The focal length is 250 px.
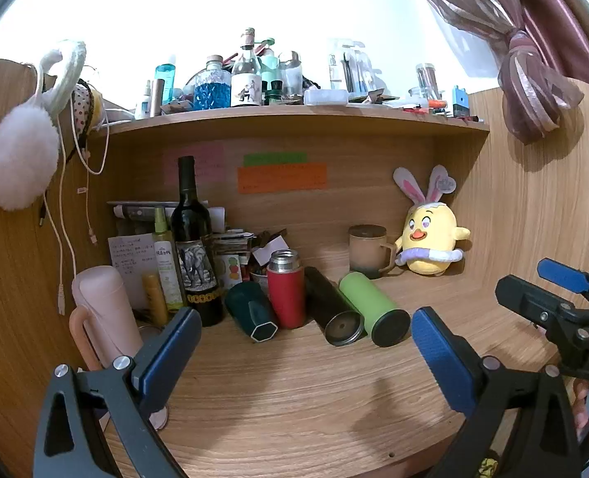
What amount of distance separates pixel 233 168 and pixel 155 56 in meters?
0.390

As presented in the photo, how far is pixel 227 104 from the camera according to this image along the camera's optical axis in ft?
1.159

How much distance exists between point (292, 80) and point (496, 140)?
0.443m

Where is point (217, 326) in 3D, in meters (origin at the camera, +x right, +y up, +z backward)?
(-0.141, -0.158, -0.424)

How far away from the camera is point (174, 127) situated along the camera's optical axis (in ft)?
1.128

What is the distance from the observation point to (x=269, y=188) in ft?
1.896

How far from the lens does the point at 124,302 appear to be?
0.281m

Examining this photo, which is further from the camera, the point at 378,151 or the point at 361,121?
the point at 378,151

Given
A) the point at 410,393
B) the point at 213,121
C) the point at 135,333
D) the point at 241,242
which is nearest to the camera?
the point at 410,393

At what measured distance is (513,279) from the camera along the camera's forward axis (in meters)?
0.100

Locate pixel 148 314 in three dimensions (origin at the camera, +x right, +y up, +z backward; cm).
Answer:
(-29.4, -15.0, -42.9)

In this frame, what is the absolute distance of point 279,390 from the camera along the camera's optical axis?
0.910ft

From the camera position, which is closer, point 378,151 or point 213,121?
point 213,121

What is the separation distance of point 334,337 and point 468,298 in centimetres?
31.3

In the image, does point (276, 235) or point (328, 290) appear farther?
point (276, 235)

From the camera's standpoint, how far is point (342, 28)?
49.8 cm

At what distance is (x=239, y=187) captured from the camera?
0.567m

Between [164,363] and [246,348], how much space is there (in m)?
0.322

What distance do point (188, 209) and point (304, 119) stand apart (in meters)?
0.239

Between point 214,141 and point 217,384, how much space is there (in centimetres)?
48.8

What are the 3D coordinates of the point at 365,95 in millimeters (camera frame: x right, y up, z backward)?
(115, 239, -360)

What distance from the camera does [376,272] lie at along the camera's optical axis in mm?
569

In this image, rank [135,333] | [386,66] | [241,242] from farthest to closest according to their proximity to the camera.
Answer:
[386,66] > [241,242] > [135,333]
